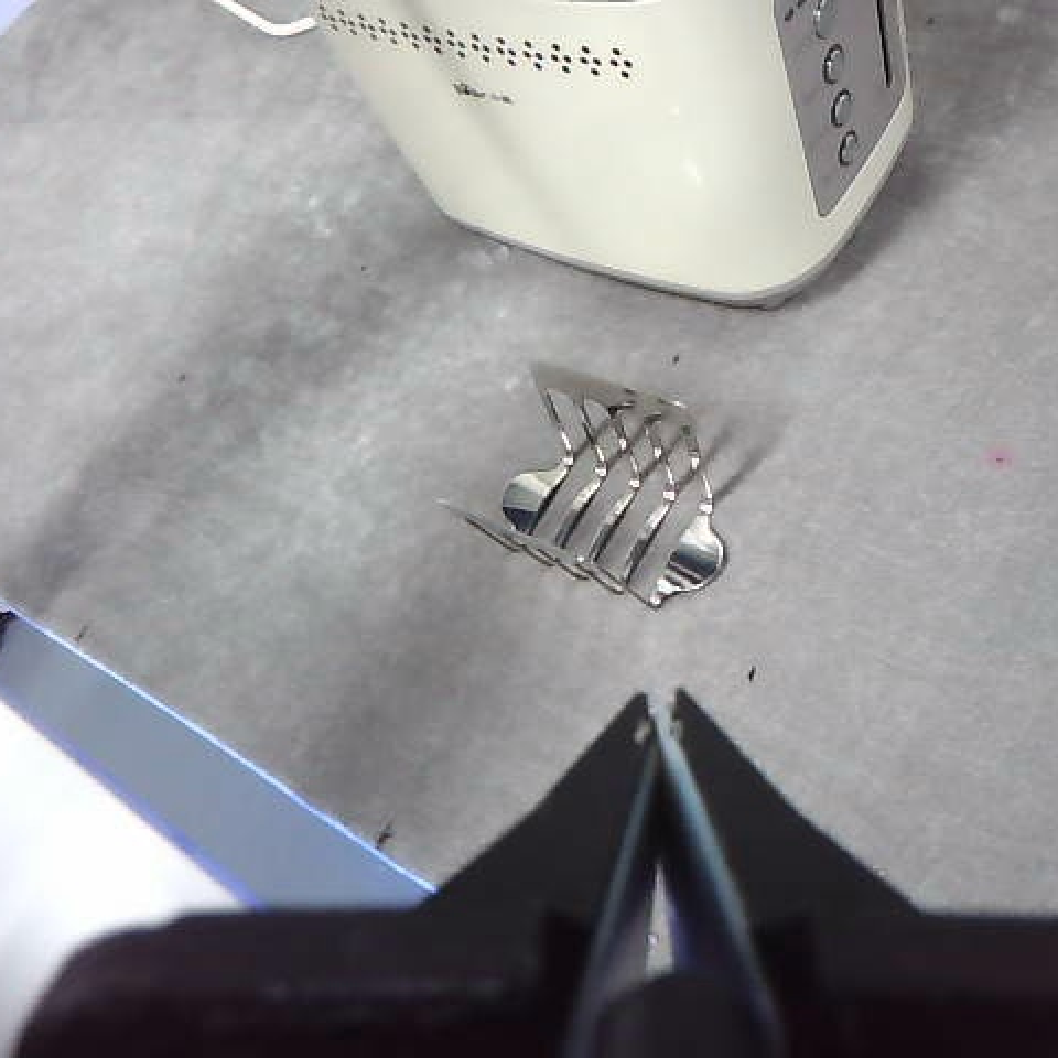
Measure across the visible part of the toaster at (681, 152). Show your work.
True size ~ 23.7 cm
Edges: (402, 152), (898, 152)
Apparent size = 898 - 402 = 496 px
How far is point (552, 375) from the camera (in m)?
0.445
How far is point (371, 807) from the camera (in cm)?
40.9
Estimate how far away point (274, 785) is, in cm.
43.2
